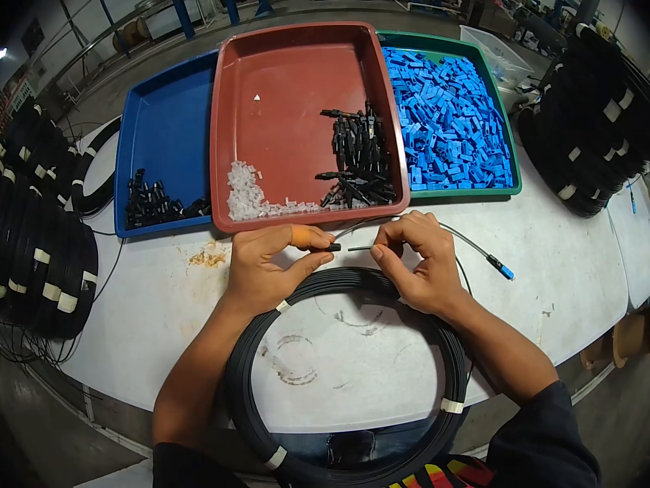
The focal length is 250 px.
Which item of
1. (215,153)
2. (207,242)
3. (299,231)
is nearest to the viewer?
(299,231)

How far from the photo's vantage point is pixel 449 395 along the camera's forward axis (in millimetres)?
233

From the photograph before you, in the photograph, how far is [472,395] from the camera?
0.245m

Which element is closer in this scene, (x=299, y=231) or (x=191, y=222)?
(x=299, y=231)

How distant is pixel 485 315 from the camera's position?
23.9 cm

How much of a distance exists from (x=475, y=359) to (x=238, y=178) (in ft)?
1.364

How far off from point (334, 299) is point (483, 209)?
0.919ft

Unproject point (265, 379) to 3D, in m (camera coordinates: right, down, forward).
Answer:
(-0.076, 0.171, 0.278)

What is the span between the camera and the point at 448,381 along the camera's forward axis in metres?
0.246

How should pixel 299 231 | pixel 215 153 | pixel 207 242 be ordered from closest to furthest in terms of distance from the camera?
pixel 299 231
pixel 215 153
pixel 207 242

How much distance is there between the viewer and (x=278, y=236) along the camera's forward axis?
0.224 m

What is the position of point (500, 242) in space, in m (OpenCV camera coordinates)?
(0.278, -0.003, 0.326)

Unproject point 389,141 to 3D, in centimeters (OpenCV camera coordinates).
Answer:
(9.1, -14.6, 32.8)

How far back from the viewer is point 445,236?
22.5 centimetres

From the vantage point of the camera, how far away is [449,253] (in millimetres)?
218

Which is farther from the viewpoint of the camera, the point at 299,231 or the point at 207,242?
the point at 207,242

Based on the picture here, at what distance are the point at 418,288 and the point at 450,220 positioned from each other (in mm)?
174

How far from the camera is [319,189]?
361 mm

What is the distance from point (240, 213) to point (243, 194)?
3.0 centimetres

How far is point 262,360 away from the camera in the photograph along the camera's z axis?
288 millimetres

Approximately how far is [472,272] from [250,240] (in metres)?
0.298

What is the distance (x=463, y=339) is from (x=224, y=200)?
0.360 metres

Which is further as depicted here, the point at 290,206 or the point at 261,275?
the point at 290,206
